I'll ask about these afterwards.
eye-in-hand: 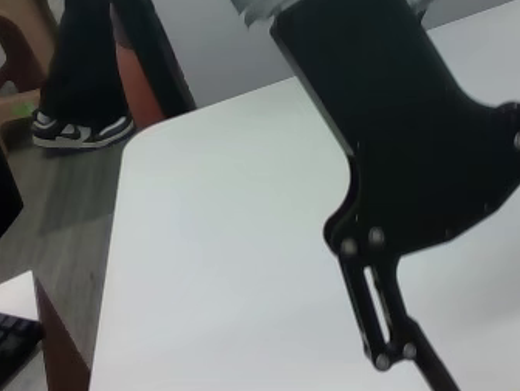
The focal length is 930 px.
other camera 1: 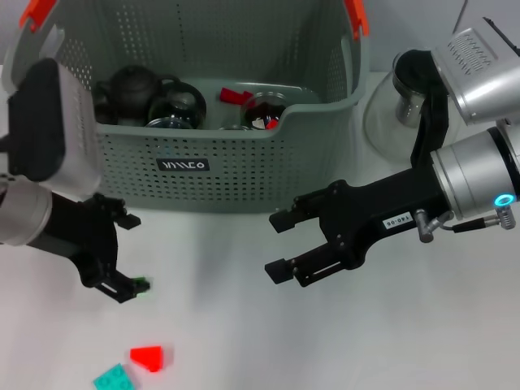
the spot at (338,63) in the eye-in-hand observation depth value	29.2 centimetres
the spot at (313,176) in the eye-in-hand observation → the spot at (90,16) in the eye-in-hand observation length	169.4 centimetres
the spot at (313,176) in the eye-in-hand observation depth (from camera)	59.2 centimetres
